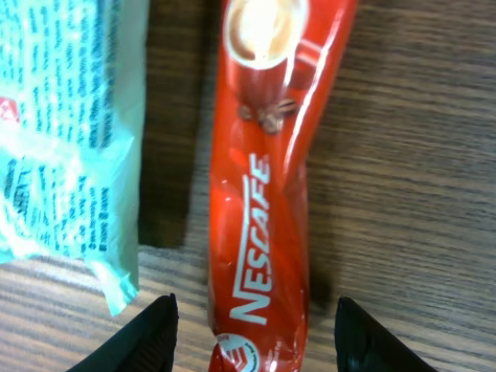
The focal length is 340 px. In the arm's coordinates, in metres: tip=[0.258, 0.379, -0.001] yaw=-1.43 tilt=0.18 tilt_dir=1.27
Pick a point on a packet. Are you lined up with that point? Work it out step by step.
Packet: at (285, 36)
Where the gripper would land: (254, 312)
Error right in the image ≈ 0.007 m
Error up in the image ≈ 0.070 m
Image right, in the arm's axes = (cos(yaw), sin(yaw)) = (cos(-1.43), sin(-1.43)) = (0.140, -0.990)
Image up, in the arm's axes = (-sin(yaw), cos(yaw)) = (0.990, 0.140)
Move = error right × image right + error up × image up = 0.007 × (0.140, -0.990) + 0.070 × (0.990, 0.140) = (0.070, 0.003) m
New position = tip + move = (0.258, 0.379) + (0.070, 0.003) = (0.328, 0.382) m
Distance to move = √(0.070² + 0.003²) = 0.070 m
Lined up (within 0.02 m)? 0.070 ≥ 0.02, so no
